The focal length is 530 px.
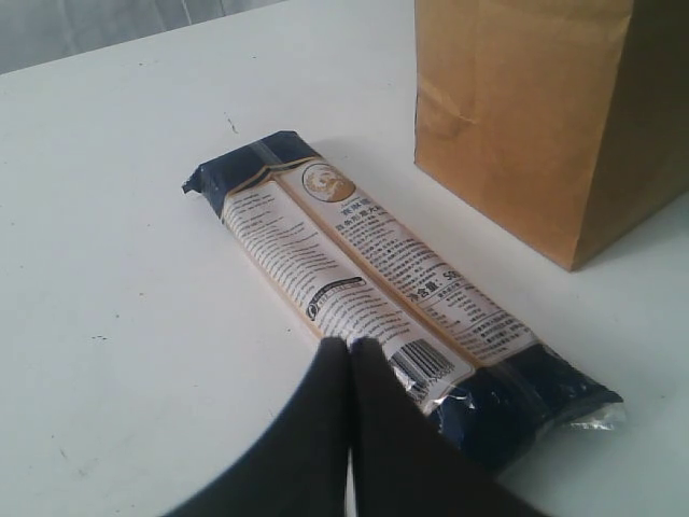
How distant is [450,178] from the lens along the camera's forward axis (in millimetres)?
361

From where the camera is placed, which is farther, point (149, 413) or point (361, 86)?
point (361, 86)

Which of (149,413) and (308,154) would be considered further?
(308,154)

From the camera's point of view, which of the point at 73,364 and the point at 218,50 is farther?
the point at 218,50

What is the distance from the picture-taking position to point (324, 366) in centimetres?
9.9

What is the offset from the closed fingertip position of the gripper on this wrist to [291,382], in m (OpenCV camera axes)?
(-0.028, 0.043, 0.149)

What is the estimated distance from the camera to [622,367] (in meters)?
0.256

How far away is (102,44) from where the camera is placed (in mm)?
733

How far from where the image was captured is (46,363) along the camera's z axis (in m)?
0.295

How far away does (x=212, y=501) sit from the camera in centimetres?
6.1

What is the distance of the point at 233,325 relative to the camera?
0.985ft

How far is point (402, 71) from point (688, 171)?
10.71 inches

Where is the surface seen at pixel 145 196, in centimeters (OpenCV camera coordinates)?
(-14.9, -2.9, 40.2)

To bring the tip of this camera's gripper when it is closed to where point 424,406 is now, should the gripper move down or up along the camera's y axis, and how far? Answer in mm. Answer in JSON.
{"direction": "down", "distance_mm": 38}

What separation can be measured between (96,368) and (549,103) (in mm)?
271

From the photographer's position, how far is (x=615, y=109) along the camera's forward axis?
232 mm

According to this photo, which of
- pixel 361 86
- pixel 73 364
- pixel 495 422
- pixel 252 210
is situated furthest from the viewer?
pixel 361 86

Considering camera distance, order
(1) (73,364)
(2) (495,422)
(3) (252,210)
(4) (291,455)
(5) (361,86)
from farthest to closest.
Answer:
(5) (361,86)
(3) (252,210)
(1) (73,364)
(2) (495,422)
(4) (291,455)

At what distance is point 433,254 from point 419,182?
0.103 m

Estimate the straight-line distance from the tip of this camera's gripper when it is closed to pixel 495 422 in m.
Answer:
0.117

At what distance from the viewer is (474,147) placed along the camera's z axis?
0.322 m

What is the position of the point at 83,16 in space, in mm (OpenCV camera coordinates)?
(-343, -288, 709)

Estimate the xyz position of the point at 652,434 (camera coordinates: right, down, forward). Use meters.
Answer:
(0.134, 0.086, 0.231)

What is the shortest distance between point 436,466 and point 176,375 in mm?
237

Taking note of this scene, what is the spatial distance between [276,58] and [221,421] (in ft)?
1.358

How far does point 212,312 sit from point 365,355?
22.1 cm

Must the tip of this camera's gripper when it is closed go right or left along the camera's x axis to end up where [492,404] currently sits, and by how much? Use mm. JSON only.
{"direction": "right", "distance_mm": 59}
